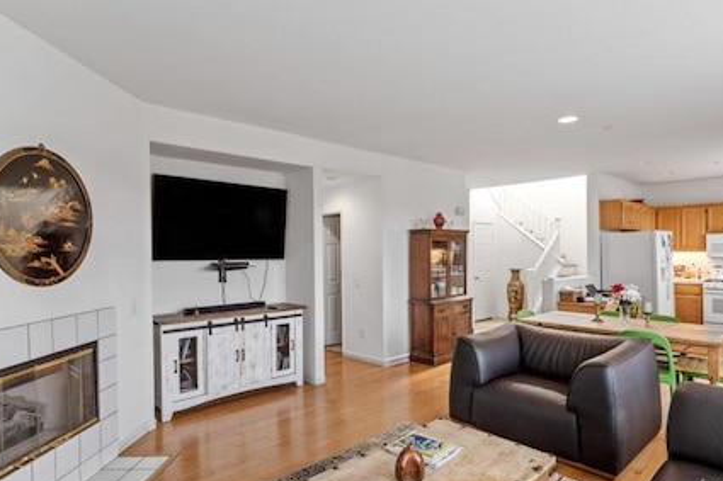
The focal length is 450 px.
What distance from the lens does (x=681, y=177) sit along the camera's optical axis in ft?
23.4

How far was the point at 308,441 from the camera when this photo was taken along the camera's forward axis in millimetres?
3251

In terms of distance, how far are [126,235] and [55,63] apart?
3.79 feet

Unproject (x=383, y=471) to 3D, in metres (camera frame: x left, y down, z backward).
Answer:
(-0.11, 1.05, -1.99)

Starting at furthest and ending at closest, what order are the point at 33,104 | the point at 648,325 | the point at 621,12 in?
the point at 648,325 > the point at 33,104 > the point at 621,12

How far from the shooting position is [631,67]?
2718 mm

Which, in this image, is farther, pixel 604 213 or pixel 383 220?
pixel 604 213

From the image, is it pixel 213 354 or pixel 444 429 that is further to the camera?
pixel 213 354

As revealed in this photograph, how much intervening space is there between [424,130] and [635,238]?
416 centimetres

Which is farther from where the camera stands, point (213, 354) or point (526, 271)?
point (526, 271)

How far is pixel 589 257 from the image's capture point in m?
6.68

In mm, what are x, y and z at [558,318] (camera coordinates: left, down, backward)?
(-1932, 767, -4266)

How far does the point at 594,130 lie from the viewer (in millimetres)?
4155

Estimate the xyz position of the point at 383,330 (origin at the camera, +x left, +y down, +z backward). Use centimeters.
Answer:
(-28, 108, -532)

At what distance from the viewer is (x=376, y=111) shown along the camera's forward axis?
3.63m

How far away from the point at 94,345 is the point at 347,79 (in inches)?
92.9

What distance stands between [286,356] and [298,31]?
10.2ft

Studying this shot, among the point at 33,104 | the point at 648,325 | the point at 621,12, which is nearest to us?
the point at 621,12

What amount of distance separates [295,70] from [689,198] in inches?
298

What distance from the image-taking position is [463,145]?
4.82m

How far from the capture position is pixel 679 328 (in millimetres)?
3622

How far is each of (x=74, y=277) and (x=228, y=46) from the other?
1.63 m

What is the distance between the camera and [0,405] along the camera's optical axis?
2.29m
